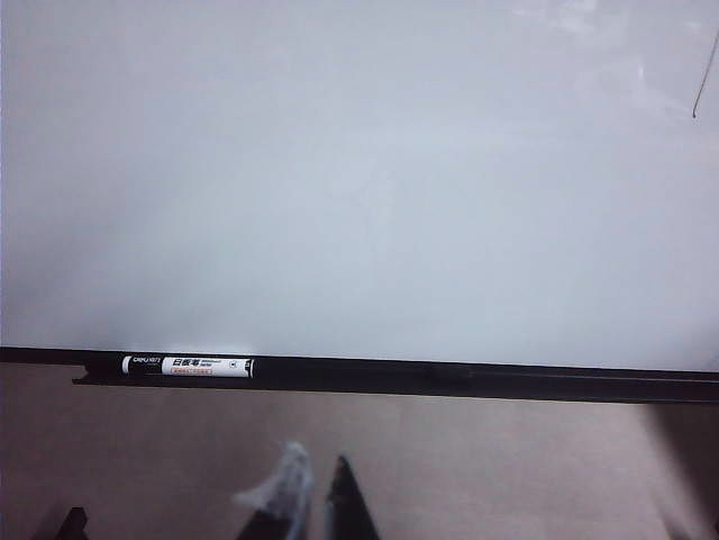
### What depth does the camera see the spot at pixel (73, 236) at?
15.8 in.

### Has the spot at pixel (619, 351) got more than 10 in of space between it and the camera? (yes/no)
Yes.

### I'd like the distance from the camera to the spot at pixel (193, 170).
14.6 in.

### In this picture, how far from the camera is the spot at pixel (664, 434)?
51.7 in.

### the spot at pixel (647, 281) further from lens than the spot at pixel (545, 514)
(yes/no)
No.

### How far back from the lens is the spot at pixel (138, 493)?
46.1 in.

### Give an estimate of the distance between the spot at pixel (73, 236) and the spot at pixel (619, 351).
18.2 in.

